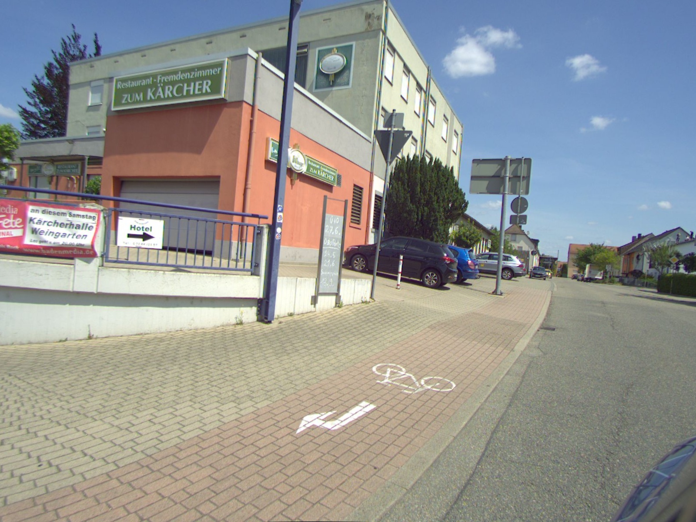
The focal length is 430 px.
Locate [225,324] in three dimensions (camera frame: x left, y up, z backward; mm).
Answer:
(1906, -956, -6638)

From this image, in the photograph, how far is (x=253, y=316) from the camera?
6983mm

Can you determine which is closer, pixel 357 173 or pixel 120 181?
pixel 120 181

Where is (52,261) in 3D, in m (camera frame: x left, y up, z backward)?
(4.14, -0.01, -5.78)

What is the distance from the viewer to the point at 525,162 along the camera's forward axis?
1566 cm

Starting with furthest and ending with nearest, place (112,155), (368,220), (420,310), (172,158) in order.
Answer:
(368,220), (112,155), (172,158), (420,310)

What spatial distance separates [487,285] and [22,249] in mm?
15755

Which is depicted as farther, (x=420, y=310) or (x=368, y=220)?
(x=368, y=220)

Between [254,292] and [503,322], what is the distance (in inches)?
213

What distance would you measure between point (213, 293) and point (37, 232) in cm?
247

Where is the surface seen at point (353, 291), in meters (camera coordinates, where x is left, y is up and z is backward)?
(-0.09, -0.57, -8.55)

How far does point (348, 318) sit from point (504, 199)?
10.3 meters

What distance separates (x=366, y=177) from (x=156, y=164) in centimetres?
906

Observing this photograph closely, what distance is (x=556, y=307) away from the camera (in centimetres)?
1344

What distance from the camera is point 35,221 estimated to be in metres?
5.53

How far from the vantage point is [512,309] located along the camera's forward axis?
39.0 feet

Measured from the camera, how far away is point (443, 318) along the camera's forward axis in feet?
28.0

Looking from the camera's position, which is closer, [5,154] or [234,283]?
[234,283]

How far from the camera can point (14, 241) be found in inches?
217

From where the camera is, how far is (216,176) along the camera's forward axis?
11550mm

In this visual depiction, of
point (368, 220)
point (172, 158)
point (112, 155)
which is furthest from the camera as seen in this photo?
point (368, 220)

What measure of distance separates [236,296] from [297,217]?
7307mm

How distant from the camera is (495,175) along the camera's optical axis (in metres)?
16.1
